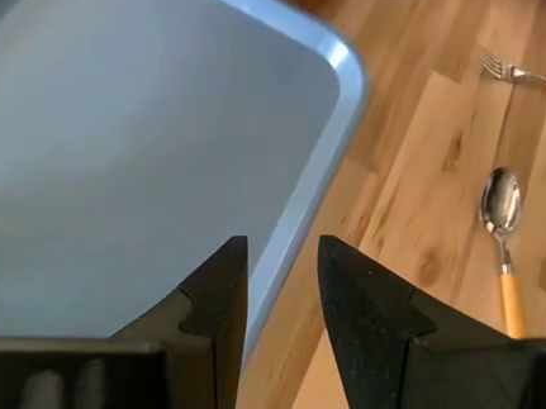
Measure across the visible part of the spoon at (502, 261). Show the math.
Actual span ~ 13.3 cm
Edges: (499, 167), (504, 315)
Span in the image = sqrt((504 - 499)**2 + (315 - 167)**2) = 148 px
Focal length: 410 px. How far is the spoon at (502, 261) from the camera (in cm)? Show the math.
Distance from the camera = focal length * actual span / span in the image = 410 * 13.3 / 148 = 36.8 cm
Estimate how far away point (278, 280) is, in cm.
31.1
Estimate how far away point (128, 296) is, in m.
0.306
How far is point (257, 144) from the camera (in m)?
0.365
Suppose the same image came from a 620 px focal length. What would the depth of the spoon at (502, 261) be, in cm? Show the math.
Distance from the camera = focal length * actual span / span in the image = 620 * 13.3 / 148 = 55.7 cm
